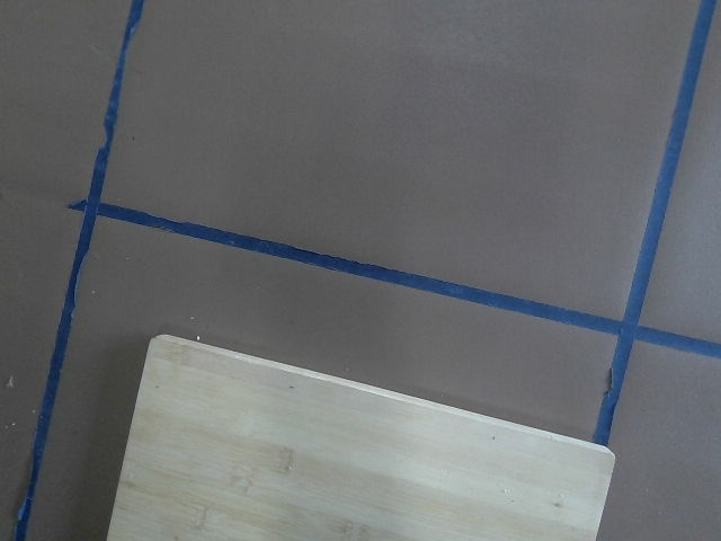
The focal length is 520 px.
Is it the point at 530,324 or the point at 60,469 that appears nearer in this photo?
the point at 530,324

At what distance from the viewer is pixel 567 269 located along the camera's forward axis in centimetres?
36.3

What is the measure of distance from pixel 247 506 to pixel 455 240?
23.9 cm

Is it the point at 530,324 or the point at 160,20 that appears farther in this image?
the point at 160,20

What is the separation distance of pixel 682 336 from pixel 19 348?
0.486 m

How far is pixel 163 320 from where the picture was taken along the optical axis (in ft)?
1.279

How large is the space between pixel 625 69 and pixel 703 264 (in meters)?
0.144

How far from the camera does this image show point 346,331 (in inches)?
14.83

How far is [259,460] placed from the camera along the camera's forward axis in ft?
1.202

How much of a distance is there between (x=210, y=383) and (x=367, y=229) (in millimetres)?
158

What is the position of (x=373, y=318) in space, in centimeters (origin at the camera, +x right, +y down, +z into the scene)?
(0.8, 3.6, 37.5)

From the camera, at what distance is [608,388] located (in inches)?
14.16

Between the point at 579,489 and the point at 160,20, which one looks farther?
the point at 160,20

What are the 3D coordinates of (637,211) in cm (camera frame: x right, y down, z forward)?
(18.9, -4.0, 35.8)

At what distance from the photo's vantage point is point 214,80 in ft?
1.270

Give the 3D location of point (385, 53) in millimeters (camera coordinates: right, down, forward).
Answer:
(17, -155, 375)

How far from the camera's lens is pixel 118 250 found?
0.393 m

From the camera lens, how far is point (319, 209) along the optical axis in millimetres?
379

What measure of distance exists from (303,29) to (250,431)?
292 millimetres

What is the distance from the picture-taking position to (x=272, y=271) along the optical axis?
382 millimetres

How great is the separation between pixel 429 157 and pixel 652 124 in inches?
6.04
